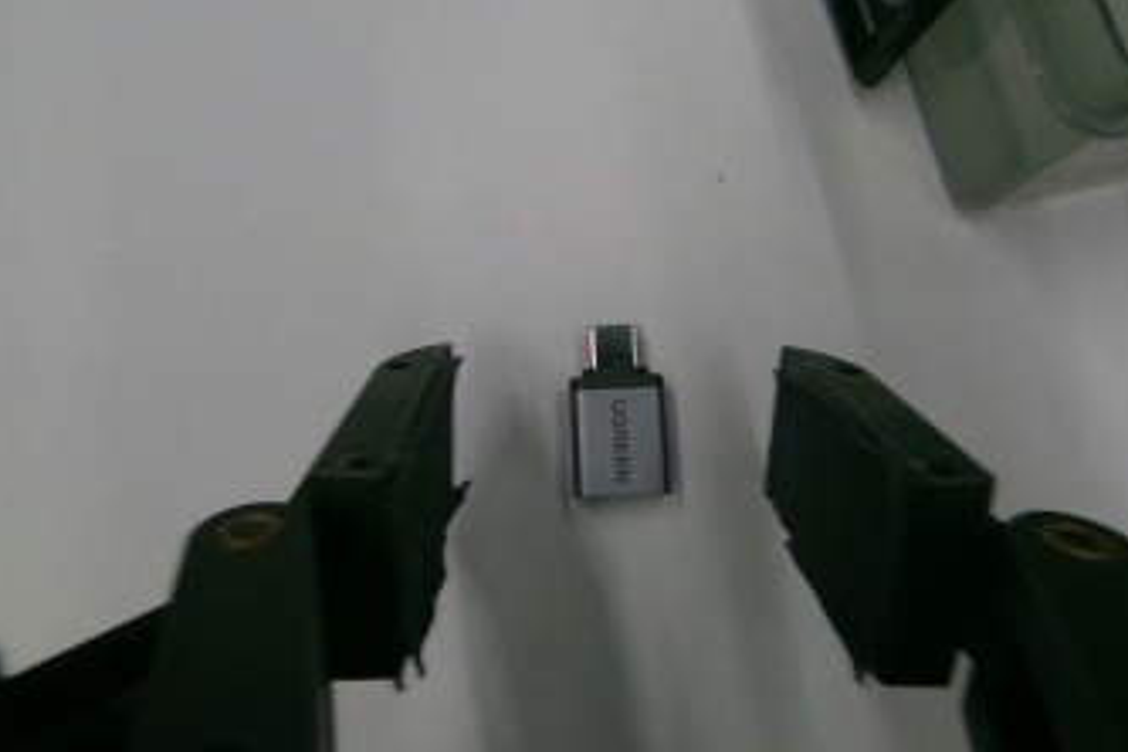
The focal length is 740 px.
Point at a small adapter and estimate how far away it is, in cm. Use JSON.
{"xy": [618, 394], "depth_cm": 11.1}
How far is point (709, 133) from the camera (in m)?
0.127
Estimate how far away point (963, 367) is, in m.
0.116
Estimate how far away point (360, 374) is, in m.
0.120
